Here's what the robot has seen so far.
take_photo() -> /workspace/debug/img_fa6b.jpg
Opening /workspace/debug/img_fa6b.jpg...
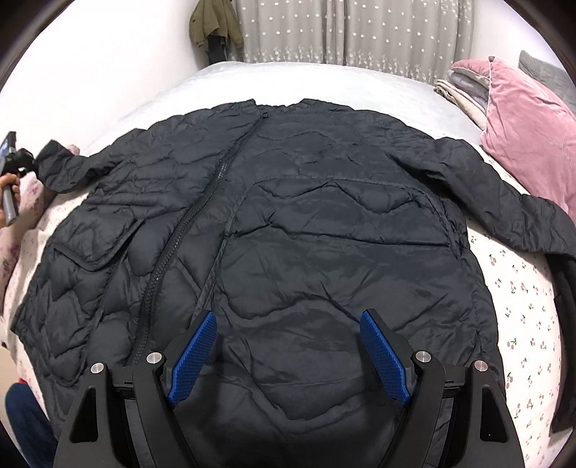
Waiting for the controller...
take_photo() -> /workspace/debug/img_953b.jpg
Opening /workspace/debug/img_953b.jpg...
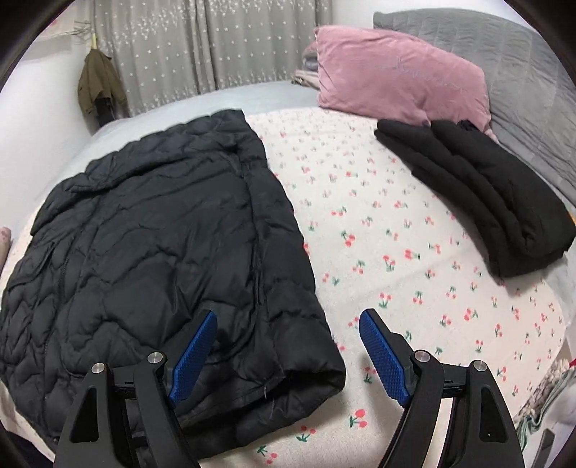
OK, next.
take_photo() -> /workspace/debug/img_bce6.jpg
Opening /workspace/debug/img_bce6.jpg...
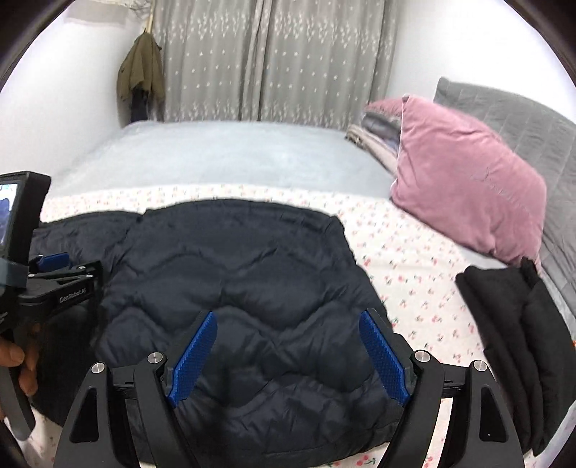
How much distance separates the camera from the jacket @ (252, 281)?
About 19.4 cm
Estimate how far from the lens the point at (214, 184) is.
About 50.3 cm
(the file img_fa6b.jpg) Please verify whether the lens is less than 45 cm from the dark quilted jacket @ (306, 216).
Yes
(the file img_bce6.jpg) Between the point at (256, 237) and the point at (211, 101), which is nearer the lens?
The point at (256, 237)
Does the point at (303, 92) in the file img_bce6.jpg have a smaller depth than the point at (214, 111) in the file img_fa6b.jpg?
No
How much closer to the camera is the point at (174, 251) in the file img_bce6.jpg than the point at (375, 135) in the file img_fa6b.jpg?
9.6 cm
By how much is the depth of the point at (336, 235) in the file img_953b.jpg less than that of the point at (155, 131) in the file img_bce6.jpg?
71.7 cm
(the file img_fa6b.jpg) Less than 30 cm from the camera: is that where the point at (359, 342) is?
Yes
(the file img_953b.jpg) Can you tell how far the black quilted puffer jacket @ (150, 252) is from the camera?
About 17.9 cm
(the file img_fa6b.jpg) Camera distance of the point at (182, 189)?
About 24.2 cm
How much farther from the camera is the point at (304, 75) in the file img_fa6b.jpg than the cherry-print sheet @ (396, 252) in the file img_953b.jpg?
48.8 cm
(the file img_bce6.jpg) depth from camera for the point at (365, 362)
About 16.2 cm
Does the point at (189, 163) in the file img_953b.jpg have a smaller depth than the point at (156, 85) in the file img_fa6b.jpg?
Yes
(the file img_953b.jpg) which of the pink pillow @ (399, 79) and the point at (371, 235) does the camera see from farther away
The pink pillow @ (399, 79)
